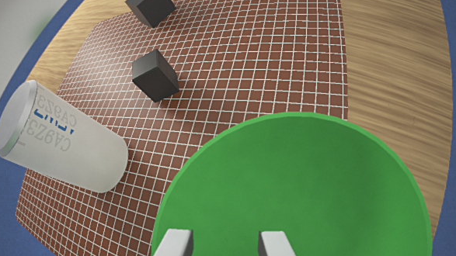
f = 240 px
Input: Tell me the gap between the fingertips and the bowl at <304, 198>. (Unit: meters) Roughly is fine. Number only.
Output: 0.07
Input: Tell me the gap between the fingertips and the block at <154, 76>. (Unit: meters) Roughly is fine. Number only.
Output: 0.16
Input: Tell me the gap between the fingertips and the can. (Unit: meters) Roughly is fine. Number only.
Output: 0.14
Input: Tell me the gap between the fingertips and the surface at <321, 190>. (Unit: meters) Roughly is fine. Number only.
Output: 0.08
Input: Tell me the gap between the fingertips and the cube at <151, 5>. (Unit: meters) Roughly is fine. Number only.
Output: 0.31
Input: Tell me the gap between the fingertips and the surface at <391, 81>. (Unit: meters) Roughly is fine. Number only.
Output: 0.19
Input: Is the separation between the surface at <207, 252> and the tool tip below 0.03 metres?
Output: Nope
